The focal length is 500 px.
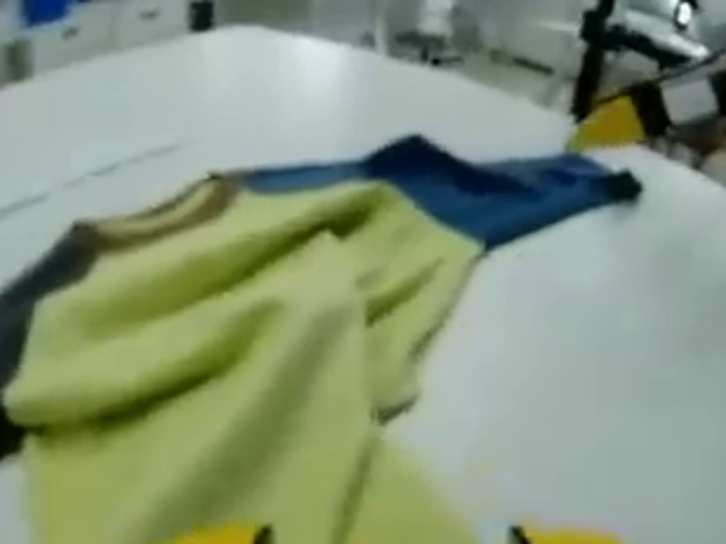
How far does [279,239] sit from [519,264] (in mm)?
152

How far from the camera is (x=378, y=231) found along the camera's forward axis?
318mm

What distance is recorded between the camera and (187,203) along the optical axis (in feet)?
1.137

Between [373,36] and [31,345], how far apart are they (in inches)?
105.38

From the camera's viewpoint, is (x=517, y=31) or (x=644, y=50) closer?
(x=644, y=50)

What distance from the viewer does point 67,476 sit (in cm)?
16.1

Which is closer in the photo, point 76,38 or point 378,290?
point 378,290

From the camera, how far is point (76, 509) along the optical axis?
15.1 centimetres

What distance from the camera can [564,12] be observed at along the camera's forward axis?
144.90 inches

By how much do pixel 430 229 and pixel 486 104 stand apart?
1.210ft

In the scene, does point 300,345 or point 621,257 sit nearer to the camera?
point 300,345

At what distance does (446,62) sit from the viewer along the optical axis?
348.4 centimetres

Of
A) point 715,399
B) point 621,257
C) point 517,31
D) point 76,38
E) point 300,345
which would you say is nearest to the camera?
point 300,345

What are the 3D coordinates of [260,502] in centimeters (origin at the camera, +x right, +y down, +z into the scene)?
(-3.9, 8.4, 16.9)

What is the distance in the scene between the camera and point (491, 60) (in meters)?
3.926

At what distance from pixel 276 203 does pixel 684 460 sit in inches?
11.64

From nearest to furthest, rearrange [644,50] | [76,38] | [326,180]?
[326,180], [644,50], [76,38]

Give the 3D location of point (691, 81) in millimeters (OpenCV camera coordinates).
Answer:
(191, -119, 235)

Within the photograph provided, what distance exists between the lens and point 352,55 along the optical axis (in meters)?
0.798

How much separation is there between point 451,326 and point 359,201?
108mm

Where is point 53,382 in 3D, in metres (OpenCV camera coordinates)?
(-0.142, 0.047, 0.193)

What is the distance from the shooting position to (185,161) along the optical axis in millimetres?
421

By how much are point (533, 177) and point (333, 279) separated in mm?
250
